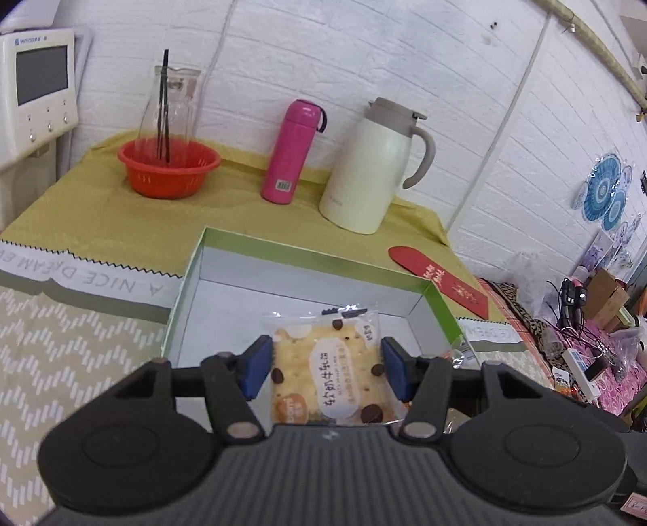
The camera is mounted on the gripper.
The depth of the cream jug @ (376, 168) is 52.3 centimetres.
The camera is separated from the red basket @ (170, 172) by 37.6 centimetres.
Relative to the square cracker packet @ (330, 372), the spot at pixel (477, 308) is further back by 37.4 centimetres.
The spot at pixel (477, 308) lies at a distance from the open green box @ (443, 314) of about 22.4 centimetres.
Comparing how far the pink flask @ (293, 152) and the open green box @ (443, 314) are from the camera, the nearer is the open green box.
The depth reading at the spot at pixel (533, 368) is 42.3 centimetres.
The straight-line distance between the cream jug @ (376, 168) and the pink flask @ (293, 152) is 15.3 centimetres.
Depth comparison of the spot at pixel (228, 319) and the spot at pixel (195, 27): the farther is the spot at pixel (195, 27).
